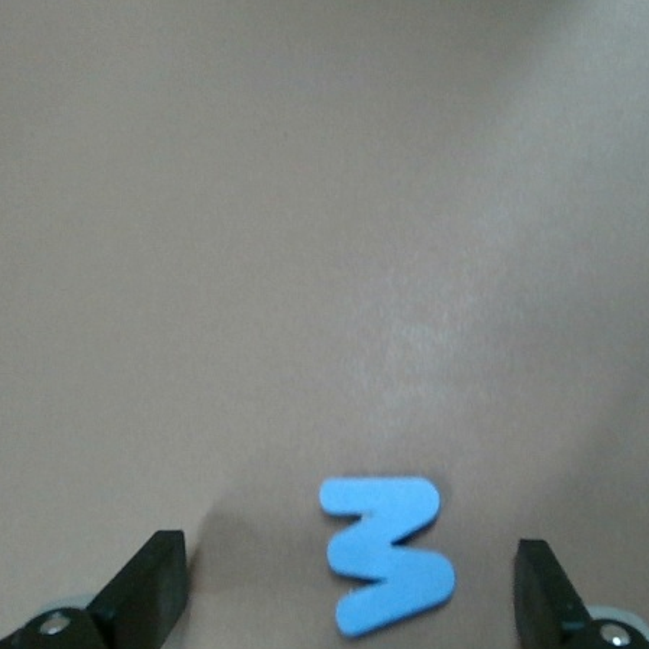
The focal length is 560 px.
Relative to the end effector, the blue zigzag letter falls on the right.
